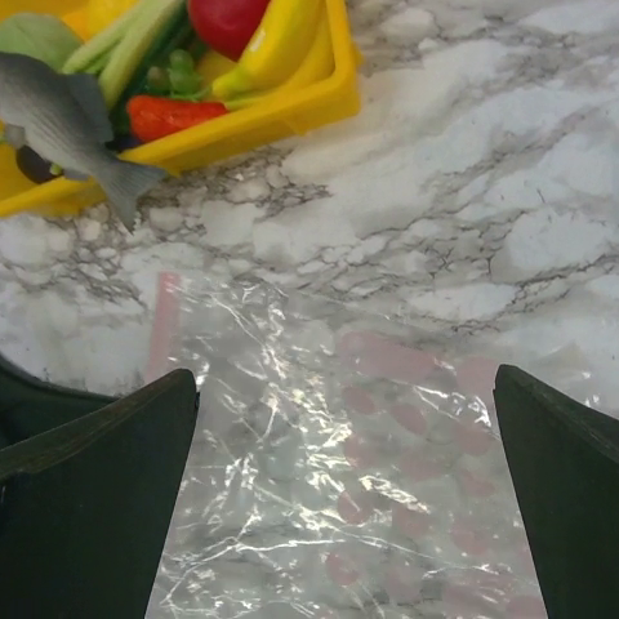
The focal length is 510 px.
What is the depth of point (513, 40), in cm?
36.9
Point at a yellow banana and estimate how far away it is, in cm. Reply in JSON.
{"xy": [274, 54], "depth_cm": 35.5}
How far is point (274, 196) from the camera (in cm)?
42.6
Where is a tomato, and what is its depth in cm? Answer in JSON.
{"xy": [225, 25], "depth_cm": 37.4}
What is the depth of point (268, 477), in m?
0.403
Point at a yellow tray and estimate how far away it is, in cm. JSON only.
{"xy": [328, 102], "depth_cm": 37.8}
